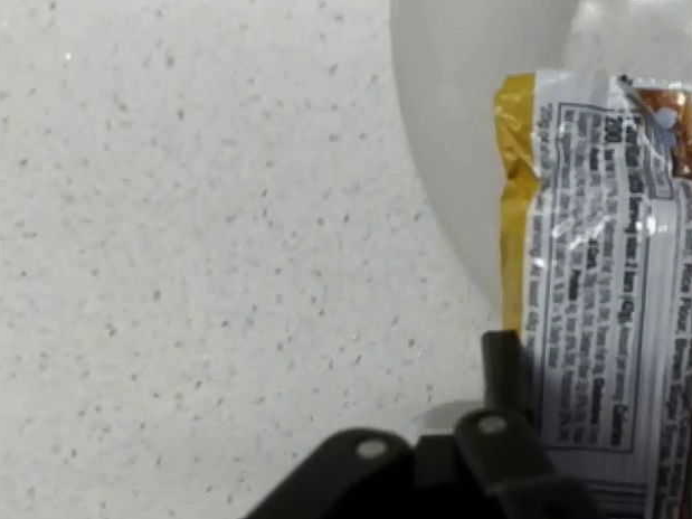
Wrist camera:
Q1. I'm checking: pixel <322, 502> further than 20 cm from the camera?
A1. no

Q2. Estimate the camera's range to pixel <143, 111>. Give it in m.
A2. 0.283 m

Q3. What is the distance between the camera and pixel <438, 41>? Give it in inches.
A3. 8.7 in

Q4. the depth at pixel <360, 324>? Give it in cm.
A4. 28.0 cm

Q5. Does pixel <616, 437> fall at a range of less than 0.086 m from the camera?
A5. no

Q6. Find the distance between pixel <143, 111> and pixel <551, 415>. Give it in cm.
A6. 18.7 cm

